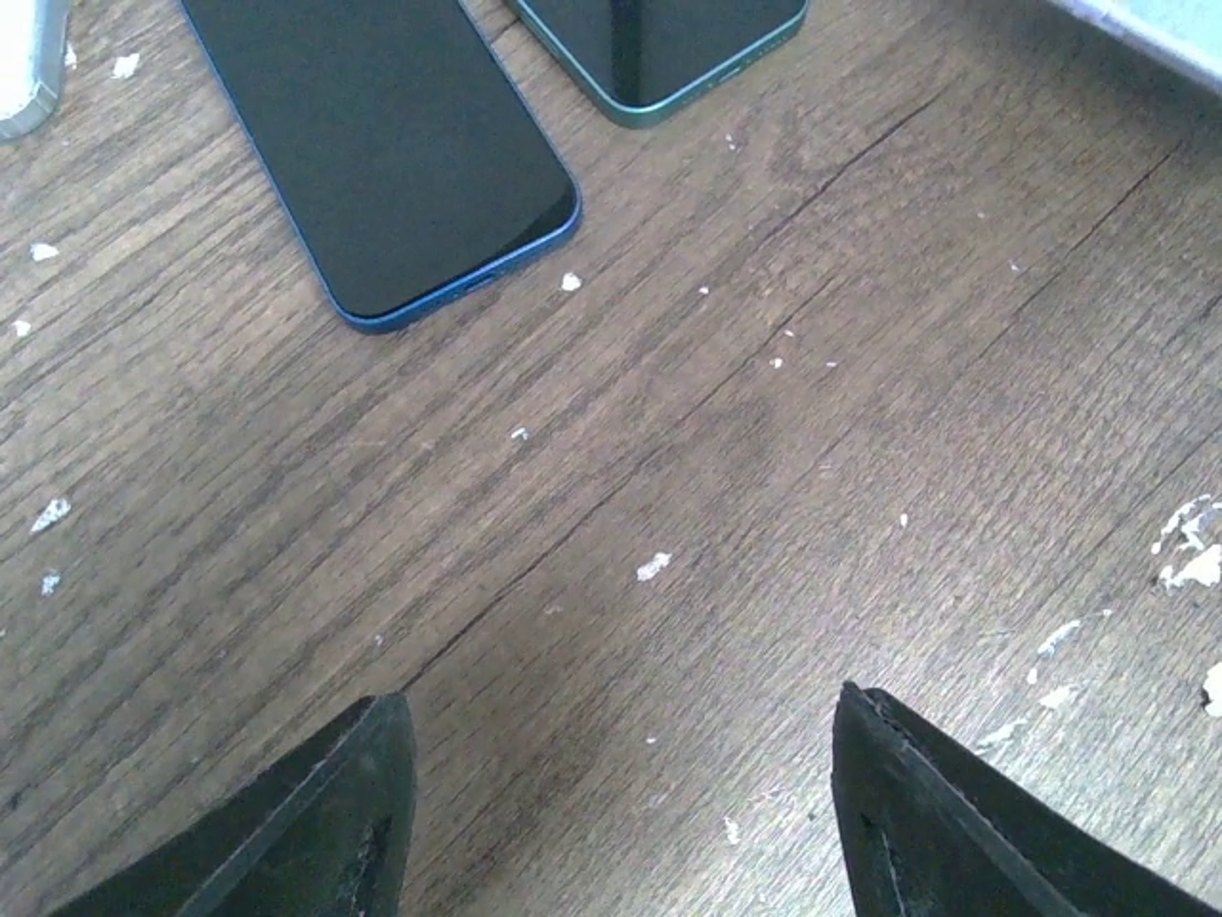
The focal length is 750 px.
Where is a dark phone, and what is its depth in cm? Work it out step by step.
Location: (417, 176)
Edge pixels: (270, 174), (496, 59)
Apparent size = √((496 − 270)² + (174 − 59)²) = 254 px
Real size ≈ 7.0 cm
Depth = focal length × real size ÷ apparent size = 750 × 7.0 ÷ 254 = 20.7 cm
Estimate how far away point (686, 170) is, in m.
0.207
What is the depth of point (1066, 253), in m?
0.200
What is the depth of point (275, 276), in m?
0.200
